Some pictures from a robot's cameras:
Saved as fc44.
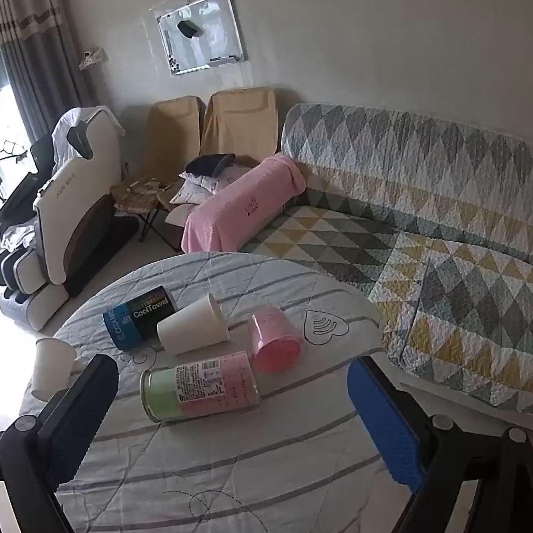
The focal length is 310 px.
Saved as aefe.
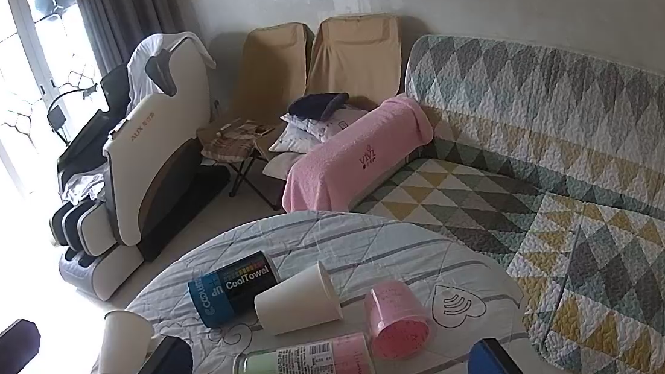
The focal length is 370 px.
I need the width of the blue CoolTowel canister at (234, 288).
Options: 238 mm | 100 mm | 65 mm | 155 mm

65 mm

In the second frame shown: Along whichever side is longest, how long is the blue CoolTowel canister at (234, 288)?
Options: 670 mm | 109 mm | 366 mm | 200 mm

109 mm

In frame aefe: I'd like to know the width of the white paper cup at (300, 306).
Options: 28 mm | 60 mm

60 mm

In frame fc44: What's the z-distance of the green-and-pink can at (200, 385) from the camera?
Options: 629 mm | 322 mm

322 mm

